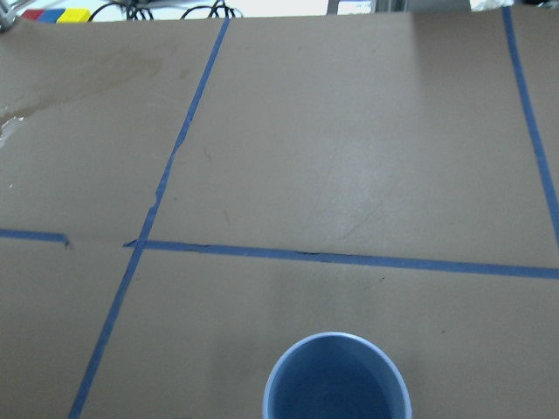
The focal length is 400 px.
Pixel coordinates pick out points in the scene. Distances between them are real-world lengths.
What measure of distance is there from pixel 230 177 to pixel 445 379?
0.284 m

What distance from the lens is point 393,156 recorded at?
0.441m

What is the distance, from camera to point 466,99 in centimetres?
47.6

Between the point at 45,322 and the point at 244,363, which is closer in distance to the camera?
the point at 244,363

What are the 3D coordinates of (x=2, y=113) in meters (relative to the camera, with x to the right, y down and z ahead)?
(-0.387, -0.132, 0.559)

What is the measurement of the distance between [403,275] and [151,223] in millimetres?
259

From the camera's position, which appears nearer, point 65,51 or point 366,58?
point 366,58

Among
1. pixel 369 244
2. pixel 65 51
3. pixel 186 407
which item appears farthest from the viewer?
pixel 65 51

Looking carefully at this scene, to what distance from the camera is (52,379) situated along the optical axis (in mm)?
344

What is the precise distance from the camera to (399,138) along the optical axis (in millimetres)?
455

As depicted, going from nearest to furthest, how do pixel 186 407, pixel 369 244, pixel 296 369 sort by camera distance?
pixel 296 369 < pixel 186 407 < pixel 369 244

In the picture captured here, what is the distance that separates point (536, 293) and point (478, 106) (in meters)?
0.229

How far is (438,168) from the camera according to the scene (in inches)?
16.77

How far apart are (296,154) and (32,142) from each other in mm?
342

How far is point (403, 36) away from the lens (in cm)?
55.5

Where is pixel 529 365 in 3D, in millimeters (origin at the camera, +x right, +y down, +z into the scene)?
(193, 122, 311)

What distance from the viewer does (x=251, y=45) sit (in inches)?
22.87

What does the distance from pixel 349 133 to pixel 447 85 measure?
142 millimetres

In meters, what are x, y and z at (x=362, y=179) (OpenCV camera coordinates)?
(0.086, -0.031, 0.429)

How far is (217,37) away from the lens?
1.972 ft

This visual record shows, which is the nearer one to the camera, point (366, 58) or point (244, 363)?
point (244, 363)

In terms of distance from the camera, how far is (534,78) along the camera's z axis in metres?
0.484

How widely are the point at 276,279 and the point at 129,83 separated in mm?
371
